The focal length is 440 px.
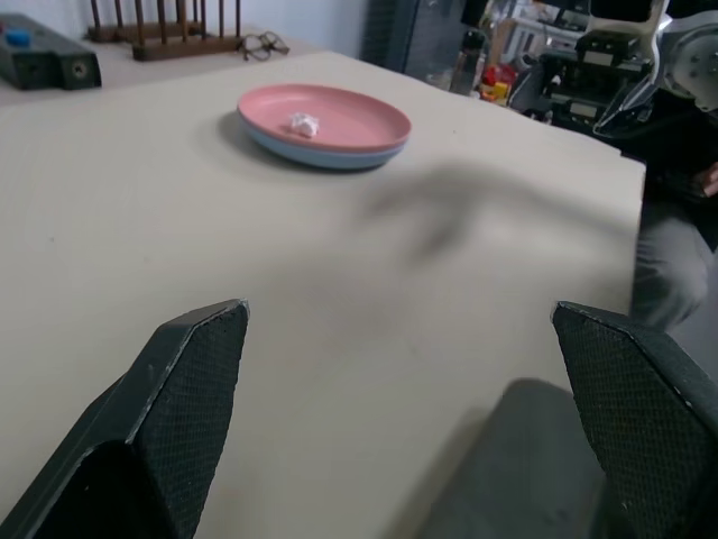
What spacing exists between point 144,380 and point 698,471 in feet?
0.260

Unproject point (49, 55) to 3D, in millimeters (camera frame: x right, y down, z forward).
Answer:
(-365, -253, 510)

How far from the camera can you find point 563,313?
10.0 centimetres

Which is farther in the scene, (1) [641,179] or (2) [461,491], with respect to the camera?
(1) [641,179]

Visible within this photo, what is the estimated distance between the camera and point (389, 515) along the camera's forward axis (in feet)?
0.660

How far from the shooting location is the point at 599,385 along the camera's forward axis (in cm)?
8.3

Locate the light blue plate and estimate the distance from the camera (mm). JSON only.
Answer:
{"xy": [320, 157], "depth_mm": 440}

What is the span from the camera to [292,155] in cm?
44.3

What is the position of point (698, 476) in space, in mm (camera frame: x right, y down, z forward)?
(47, 29, 60)

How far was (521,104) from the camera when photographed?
36.3 cm

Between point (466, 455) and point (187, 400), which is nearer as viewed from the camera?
point (187, 400)

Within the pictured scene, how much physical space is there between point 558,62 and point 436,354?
0.244m

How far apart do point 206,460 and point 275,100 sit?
548mm

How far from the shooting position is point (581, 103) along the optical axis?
1.112 ft

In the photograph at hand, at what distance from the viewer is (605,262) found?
16.47 inches

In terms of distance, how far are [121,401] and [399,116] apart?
539 mm

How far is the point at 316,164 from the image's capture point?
45.1 centimetres
